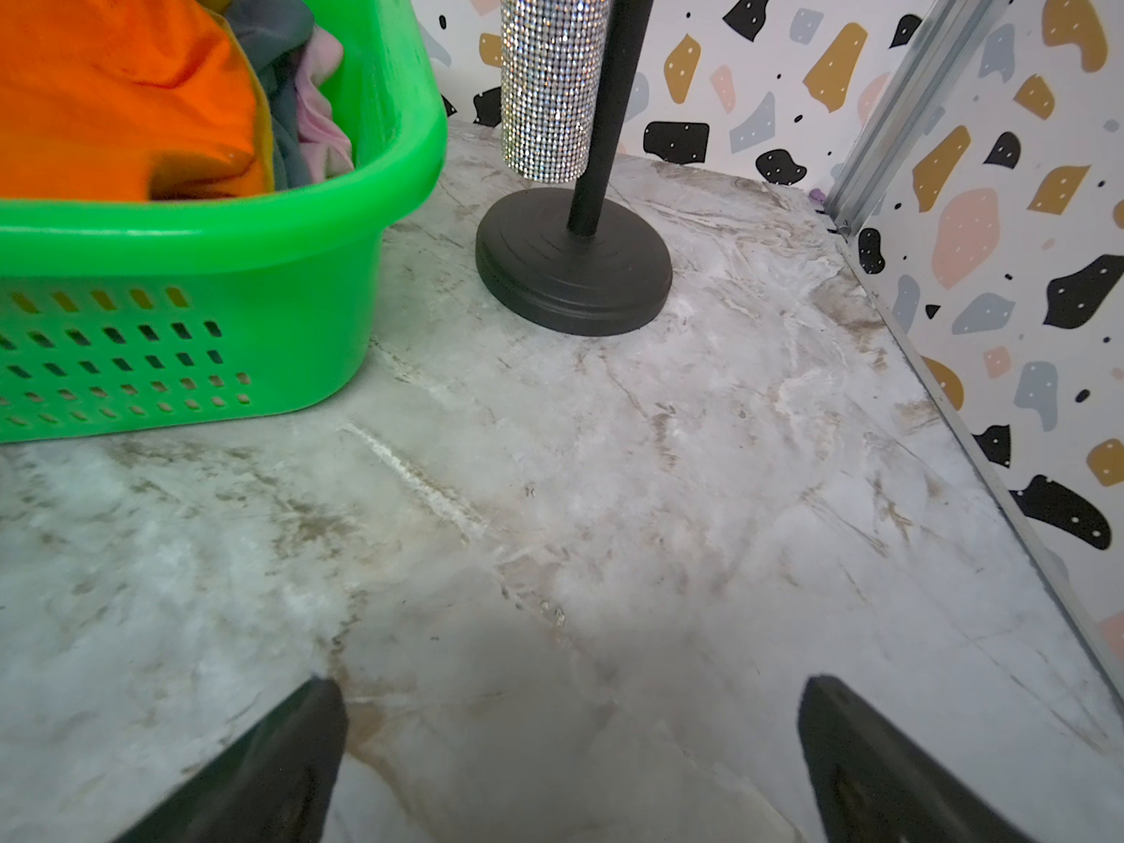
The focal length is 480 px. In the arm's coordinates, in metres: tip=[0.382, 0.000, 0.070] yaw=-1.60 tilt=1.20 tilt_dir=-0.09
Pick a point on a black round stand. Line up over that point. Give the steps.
Black round stand: pixel (574, 261)
Going straight down, the gripper lands at: (543, 758)
Error right in the image: about 0.001 m
Error up in the image: about 0.201 m
Image right, in the arm's axes = (cos(yaw), sin(yaw)) = (cos(-1.60), sin(-1.60)) = (-0.029, -1.000)
Image up, in the arm's axes = (-sin(yaw), cos(yaw)) = (1.000, -0.029)
Move = error right * image right + error up * image up = 0.001 * (-0.029, -1.000) + 0.201 * (1.000, -0.029) = (0.201, -0.007) m
New position = tip + move = (0.382, 0.000) + (0.201, -0.007) = (0.583, -0.007) m
Distance to move = sqrt(0.201^2 + (-0.007)^2) = 0.201 m
Lined up before moving (within 0.02 m)? 0.201 >= 0.02, so no
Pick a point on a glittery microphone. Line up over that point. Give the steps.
Glittery microphone: pixel (554, 88)
Going straight down, the gripper lands at: (543, 758)
Error right in the image: about -0.019 m (as if seen from straight overhead; perspective puts the point's pixel right of the landing spot)
Error up in the image: about 0.183 m
Image right, in the arm's axes = (cos(yaw), sin(yaw)) = (cos(-1.60), sin(-1.60)) = (-0.029, -1.000)
Image up, in the arm's axes = (-sin(yaw), cos(yaw)) = (1.000, -0.029)
Move = error right * image right + error up * image up = -0.019 * (-0.029, -1.000) + 0.183 * (1.000, -0.029) = (0.184, 0.014) m
New position = tip + move = (0.382, 0.000) + (0.184, 0.014) = (0.566, 0.014) m
Distance to move = sqrt(0.184^2 + 0.014^2) = 0.185 m
Lined up before moving (within 0.02 m)? 0.185 >= 0.02, so no
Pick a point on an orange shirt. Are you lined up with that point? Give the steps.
Orange shirt: pixel (69, 88)
Going straight down, the gripper lands at: (543, 758)
Error right in the image: about -0.182 m
Error up in the image: about 0.162 m
Image right, in the arm's axes = (cos(yaw), sin(yaw)) = (cos(-1.60), sin(-1.60)) = (-0.029, -1.000)
Image up, in the arm's axes = (-sin(yaw), cos(yaw)) = (1.000, -0.029)
Move = error right * image right + error up * image up = -0.182 * (-0.029, -1.000) + 0.162 * (1.000, -0.029) = (0.167, 0.177) m
New position = tip + move = (0.382, 0.000) + (0.167, 0.177) = (0.549, 0.177) m
Distance to move = sqrt(0.167^2 + 0.177^2) = 0.243 m
Lined up (within 0.02 m)? 0.243 >= 0.02, so no
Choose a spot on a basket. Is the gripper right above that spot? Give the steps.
Basket: pixel (121, 296)
Going straight down, the gripper lands at: (543, 758)
Error right in the image: about -0.116 m
Error up in the image: about 0.073 m
Image right, in the arm's axes = (cos(yaw), sin(yaw)) = (cos(-1.60), sin(-1.60)) = (-0.029, -1.000)
Image up, in the arm's axes = (-sin(yaw), cos(yaw)) = (1.000, -0.029)
Move = error right * image right + error up * image up = -0.116 * (-0.029, -1.000) + 0.073 * (1.000, -0.029) = (0.076, 0.114) m
New position = tip + move = (0.382, 0.000) + (0.076, 0.114) = (0.458, 0.114) m
Distance to move = sqrt(0.076^2 + 0.114^2) = 0.137 m
Lined up (within 0.02 m)? 0.137 >= 0.02, so no
